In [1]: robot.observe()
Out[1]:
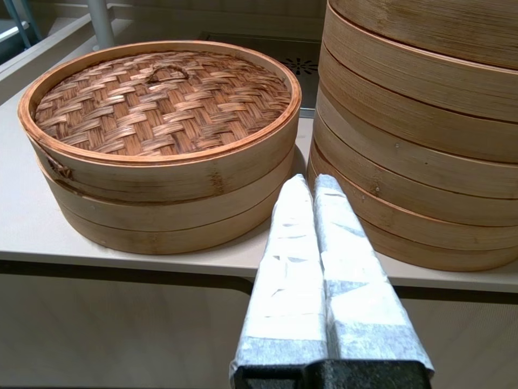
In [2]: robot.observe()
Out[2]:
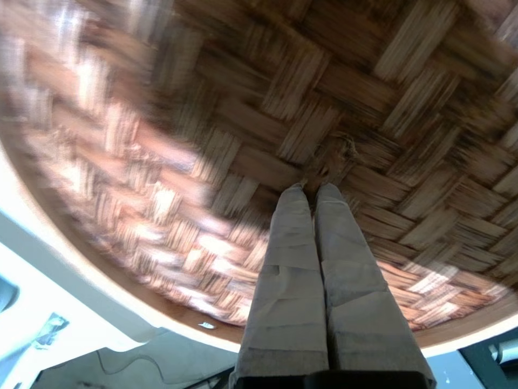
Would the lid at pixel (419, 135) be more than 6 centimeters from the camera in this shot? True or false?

true

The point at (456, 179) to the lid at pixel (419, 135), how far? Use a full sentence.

The distance of the point at (456, 179) from the lid at pixel (419, 135) is about 2.5 centimeters.

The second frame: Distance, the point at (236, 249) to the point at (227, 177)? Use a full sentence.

As the crow flies, the point at (236, 249) to the point at (227, 177) is 4.1 centimeters.

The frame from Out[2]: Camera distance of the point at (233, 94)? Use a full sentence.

The depth of the point at (233, 94) is 12.0 centimeters.

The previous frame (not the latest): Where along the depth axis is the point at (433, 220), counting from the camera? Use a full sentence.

Along the camera's viewing axis, the point at (433, 220) is 26.8 centimeters out.

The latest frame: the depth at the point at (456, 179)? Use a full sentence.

Looking through the camera, the point at (456, 179) is about 12.4 centimeters away.

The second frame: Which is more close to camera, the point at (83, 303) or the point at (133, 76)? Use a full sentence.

Between the point at (83, 303) and the point at (133, 76), the one more in the foreground is the point at (133, 76).

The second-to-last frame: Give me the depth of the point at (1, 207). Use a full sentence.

The distance from the camera to the point at (1, 207) is 35.8 centimeters.

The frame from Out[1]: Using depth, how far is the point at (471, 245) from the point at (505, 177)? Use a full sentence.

The 3D distance between the point at (471, 245) and the point at (505, 177) comes to 7.2 centimeters.

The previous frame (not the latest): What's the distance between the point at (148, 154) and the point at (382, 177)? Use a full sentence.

The distance from the point at (148, 154) to the point at (382, 177) is 19.1 centimeters.

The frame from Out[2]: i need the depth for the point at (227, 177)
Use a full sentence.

Looking through the camera, the point at (227, 177) is about 14.0 centimeters away.

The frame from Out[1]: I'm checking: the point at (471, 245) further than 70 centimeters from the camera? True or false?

false

